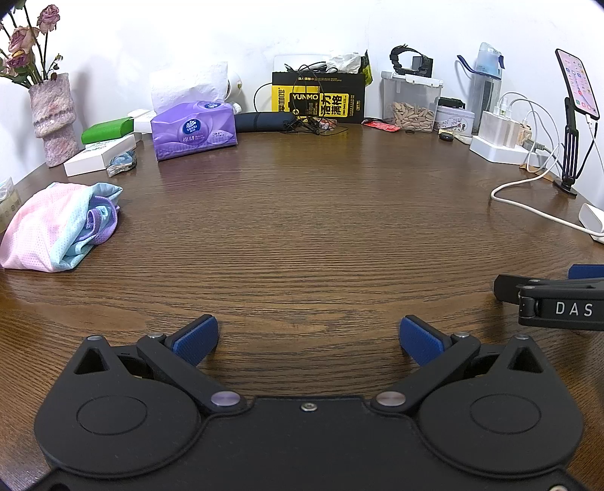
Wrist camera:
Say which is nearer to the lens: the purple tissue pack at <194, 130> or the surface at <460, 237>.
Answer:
the surface at <460, 237>
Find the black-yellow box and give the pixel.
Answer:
<319, 98>
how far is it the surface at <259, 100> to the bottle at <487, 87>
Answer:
54.3 centimeters
